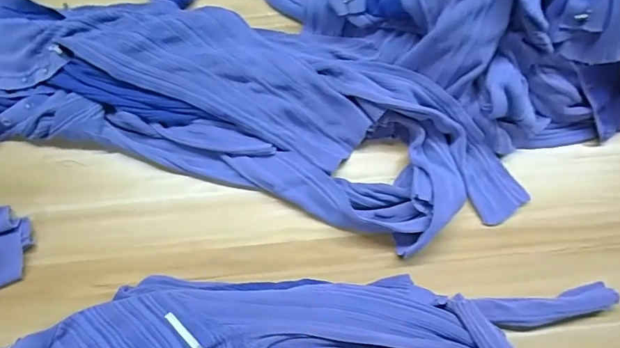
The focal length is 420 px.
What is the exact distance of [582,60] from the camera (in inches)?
22.00

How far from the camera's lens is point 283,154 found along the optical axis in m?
0.558

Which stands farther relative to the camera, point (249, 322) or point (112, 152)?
point (112, 152)

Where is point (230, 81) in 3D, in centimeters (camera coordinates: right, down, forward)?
(-10.7, -12.3, 56.0)

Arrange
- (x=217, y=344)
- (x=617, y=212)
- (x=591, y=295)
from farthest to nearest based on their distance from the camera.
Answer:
(x=617, y=212), (x=591, y=295), (x=217, y=344)

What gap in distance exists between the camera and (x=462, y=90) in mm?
557

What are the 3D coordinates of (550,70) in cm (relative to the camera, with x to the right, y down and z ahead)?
(31.4, -13.4, 58.0)

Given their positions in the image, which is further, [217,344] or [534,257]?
[534,257]

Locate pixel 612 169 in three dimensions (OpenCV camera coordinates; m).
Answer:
(0.414, -0.004, 0.604)

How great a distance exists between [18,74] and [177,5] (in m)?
0.247

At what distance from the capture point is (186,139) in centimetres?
56.0

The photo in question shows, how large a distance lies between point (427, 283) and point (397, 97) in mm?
263

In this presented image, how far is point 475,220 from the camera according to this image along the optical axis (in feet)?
1.850

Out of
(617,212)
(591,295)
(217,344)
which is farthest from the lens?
(617,212)

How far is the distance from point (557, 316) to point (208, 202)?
45.9 centimetres

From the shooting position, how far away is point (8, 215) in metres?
0.509

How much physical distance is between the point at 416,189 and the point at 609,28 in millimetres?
286

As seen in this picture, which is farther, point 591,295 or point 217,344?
point 591,295

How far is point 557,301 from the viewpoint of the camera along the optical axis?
0.519 meters

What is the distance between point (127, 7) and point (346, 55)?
0.335 m

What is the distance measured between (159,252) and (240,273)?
0.365ft

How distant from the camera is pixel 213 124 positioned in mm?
563

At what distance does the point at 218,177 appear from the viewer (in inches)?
22.25
